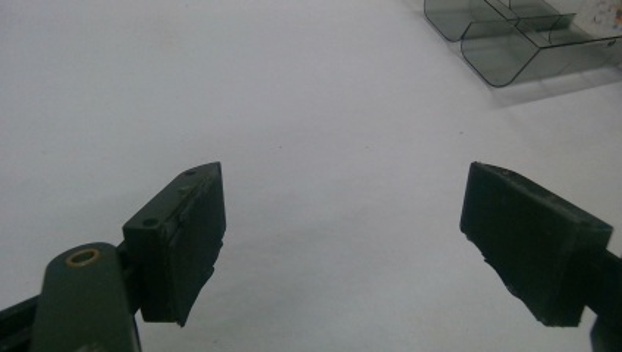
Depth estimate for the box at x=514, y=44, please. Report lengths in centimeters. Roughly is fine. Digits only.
23
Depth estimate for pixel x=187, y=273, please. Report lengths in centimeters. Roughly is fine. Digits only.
7
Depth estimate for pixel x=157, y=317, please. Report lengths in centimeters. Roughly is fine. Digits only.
7
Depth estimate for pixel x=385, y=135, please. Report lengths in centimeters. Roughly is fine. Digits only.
21
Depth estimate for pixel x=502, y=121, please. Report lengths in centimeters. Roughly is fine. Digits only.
24
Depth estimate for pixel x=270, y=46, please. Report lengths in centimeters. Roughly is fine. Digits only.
24
